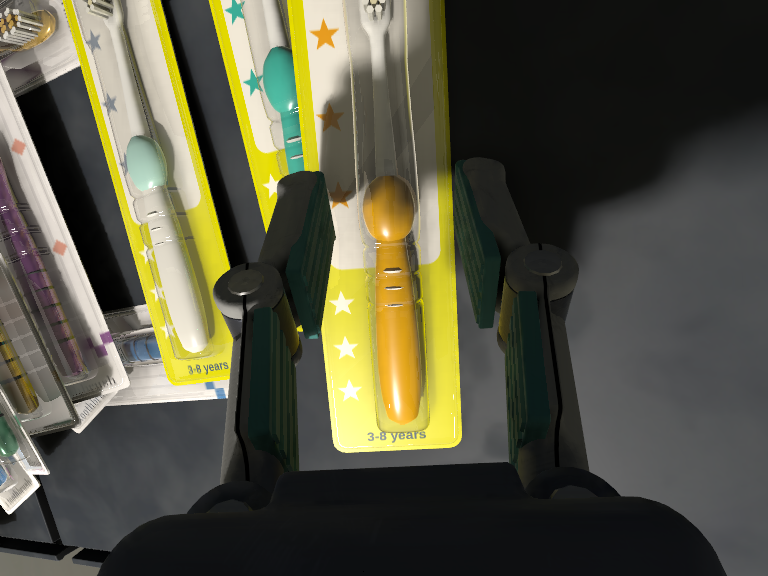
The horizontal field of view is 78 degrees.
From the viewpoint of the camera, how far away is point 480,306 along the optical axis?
0.116m

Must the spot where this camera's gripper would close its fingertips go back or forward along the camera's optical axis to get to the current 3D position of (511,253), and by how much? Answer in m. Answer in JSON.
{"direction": "back", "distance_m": 0.031}

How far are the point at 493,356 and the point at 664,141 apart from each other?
0.284ft

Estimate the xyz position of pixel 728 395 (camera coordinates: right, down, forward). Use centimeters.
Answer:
(10.7, 3.3, 14.8)

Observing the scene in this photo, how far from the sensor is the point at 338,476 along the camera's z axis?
2.47 inches

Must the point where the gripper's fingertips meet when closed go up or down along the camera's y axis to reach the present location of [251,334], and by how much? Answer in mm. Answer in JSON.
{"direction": "down", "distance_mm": 26}

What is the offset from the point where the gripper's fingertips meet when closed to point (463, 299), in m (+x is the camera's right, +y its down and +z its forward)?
(0.026, 0.021, 0.037)

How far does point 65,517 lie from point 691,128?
14.73 inches

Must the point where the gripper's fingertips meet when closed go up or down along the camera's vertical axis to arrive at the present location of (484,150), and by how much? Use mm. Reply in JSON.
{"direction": "up", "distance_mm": 29}

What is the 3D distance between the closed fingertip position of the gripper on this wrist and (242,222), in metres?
0.088

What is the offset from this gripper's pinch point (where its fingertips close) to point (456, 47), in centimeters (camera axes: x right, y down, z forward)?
(2.1, -6.1, 1.8)

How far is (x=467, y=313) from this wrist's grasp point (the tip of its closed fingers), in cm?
5.3

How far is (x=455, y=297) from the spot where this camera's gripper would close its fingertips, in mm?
48

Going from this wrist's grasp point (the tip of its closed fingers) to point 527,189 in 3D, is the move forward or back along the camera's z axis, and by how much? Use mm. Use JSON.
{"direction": "forward", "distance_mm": 20}

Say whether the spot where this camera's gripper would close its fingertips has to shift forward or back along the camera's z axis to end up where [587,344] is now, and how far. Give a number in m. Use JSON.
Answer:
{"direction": "forward", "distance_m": 0.025}

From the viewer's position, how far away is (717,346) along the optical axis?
0.147m

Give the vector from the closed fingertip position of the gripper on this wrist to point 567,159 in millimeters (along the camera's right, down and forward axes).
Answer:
(55, -23, 14)

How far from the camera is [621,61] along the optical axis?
139 millimetres

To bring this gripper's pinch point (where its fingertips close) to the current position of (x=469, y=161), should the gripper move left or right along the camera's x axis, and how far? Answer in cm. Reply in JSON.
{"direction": "right", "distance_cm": 2.1}
